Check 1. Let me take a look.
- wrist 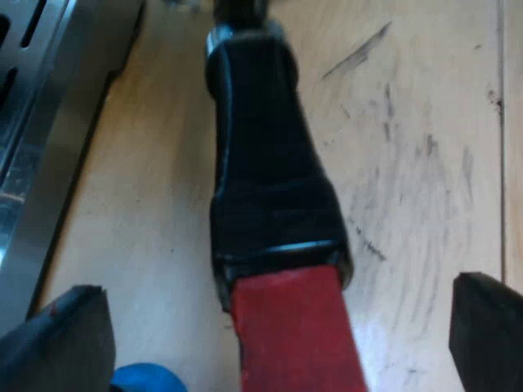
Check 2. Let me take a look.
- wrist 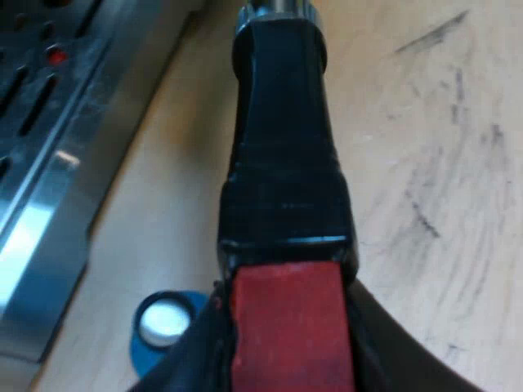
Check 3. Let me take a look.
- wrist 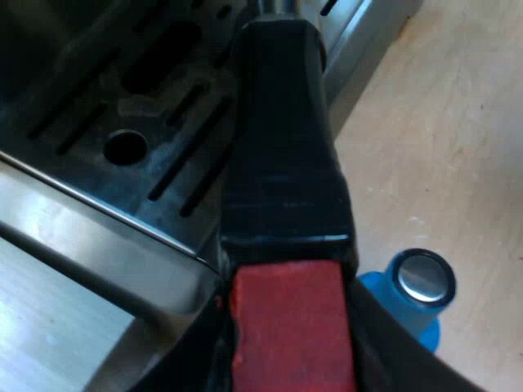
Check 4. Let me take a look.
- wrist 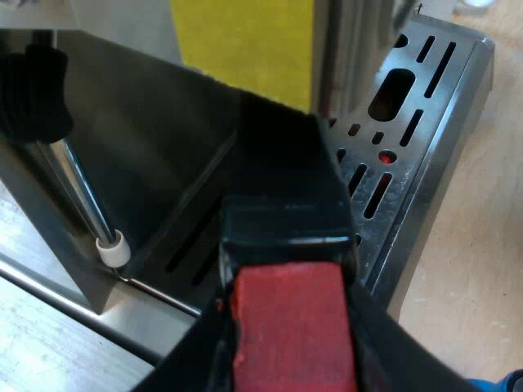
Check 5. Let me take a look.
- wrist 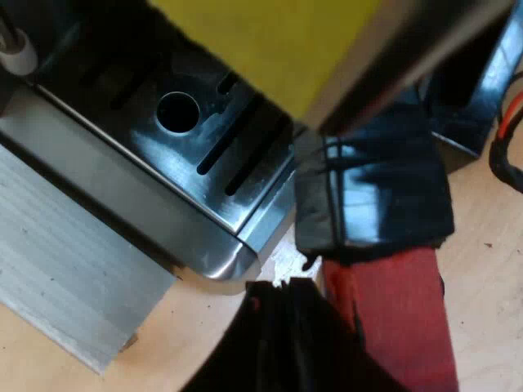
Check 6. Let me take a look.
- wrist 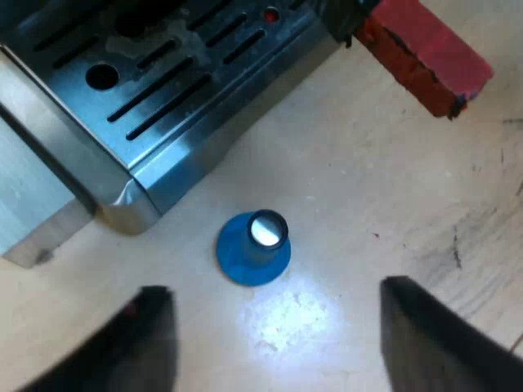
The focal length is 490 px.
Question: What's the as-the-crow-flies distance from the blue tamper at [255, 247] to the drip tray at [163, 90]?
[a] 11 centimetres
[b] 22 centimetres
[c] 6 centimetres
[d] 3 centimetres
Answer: a

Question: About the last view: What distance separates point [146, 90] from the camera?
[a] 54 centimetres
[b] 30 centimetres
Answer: b

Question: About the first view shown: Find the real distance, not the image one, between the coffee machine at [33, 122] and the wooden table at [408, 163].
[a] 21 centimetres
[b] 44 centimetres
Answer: a

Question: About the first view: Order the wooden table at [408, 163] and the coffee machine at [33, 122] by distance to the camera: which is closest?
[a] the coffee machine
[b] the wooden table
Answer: a

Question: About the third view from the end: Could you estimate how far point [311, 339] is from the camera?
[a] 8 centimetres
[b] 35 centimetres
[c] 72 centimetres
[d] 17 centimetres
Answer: a

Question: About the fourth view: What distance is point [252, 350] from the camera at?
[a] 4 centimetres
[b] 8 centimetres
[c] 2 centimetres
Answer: b

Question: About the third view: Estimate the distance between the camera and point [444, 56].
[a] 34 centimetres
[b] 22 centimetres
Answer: a

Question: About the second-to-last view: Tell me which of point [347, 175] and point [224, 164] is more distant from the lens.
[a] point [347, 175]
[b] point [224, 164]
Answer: b

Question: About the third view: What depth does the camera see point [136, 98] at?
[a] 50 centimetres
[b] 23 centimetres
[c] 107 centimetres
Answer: b

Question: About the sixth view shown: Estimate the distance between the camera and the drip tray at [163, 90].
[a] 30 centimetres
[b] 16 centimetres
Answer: a

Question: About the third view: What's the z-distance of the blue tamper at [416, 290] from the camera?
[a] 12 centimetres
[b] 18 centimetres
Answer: b

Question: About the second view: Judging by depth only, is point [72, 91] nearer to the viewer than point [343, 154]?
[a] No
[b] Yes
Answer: b

